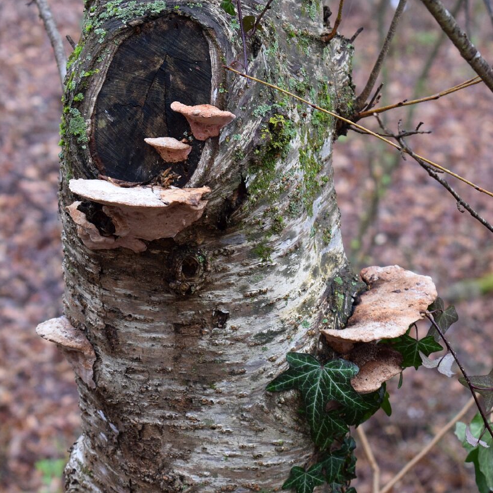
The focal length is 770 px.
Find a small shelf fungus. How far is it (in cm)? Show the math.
Position in the image: (135, 212)
Edges: (70, 215), (203, 210)
Size in pixels = √((203 − 70)² + (215 − 210)²) = 133 px
Actual size ≈ 9.9 cm
Depth = focal length × actual size ÷ size in pixels = 770 × 9.9 ÷ 133 = 57.3 cm
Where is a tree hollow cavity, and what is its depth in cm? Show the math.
Position in the image: (150, 99)
Edges: (122, 180), (179, 16)
Size in pixels = √((179 − 122)² + (180 − 16)²) = 174 px
Actual size ≈ 13.8 cm
Depth = focal length × actual size ÷ size in pixels = 770 × 13.8 ÷ 174 = 61.1 cm
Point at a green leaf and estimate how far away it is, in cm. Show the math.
Position in the image: (324, 393)
Edges: (287, 361), (358, 423)
Size in pixels = √((358 − 287)² + (423 − 361)²) = 94 px
Actual size ≈ 8.2 cm
Depth = focal length × actual size ÷ size in pixels = 770 × 8.2 ÷ 94 = 67.2 cm
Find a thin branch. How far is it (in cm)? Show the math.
Position in the image: (423, 99)
Edges: (357, 117), (482, 81)
Size in pixels = √((482 − 357)² + (117 − 81)²) = 130 px
Actual size ≈ 10.4 cm
Depth = focal length × actual size ÷ size in pixels = 770 × 10.4 ÷ 130 = 61.6 cm
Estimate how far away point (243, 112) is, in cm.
60.6
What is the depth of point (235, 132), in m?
0.603
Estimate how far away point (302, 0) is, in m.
0.684
